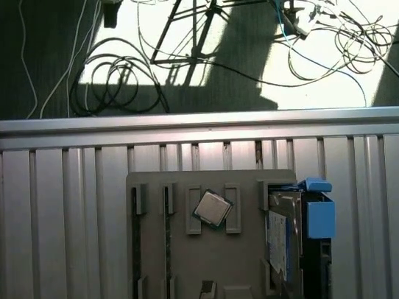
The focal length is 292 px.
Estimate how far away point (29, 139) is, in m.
0.35
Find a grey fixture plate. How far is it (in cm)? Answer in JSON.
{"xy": [212, 264], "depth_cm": 35.2}
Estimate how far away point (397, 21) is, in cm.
116.3
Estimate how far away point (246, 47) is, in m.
1.12
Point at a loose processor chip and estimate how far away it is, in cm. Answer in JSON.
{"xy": [212, 209], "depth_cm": 34.3}
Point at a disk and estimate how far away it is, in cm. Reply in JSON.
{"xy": [282, 243], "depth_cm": 26.7}
